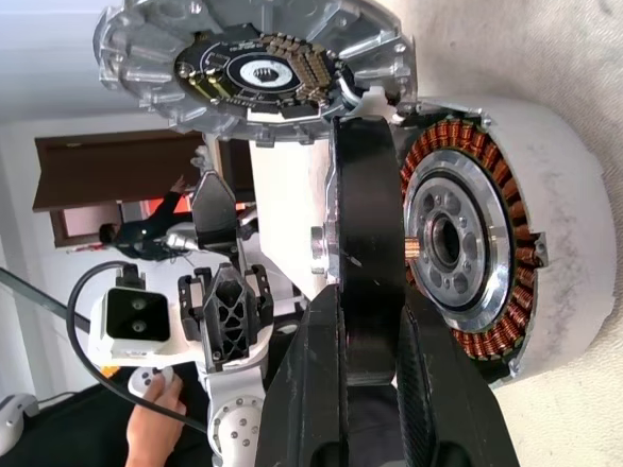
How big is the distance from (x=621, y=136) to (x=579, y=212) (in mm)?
24

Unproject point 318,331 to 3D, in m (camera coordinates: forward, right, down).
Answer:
(0.077, 0.001, 0.018)

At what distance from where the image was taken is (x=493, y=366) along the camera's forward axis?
0.449 feet

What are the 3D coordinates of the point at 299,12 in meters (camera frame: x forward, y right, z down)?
(0.092, -0.003, -0.049)

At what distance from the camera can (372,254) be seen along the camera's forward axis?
0.087 meters

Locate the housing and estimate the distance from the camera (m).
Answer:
[481,245], 0.135 m

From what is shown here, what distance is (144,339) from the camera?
0.842ft

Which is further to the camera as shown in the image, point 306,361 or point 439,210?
point 439,210

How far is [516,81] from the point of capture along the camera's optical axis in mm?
142

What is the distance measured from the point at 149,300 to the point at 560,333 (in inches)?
9.24

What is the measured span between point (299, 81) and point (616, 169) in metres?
0.095

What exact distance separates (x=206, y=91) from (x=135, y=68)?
2.5cm

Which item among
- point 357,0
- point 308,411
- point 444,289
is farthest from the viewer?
point 444,289

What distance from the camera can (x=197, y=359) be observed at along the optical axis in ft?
0.892

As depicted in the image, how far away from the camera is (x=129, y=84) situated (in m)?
0.122

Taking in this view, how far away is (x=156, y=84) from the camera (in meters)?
0.125

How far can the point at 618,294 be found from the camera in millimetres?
118

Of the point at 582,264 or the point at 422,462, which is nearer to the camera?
the point at 422,462
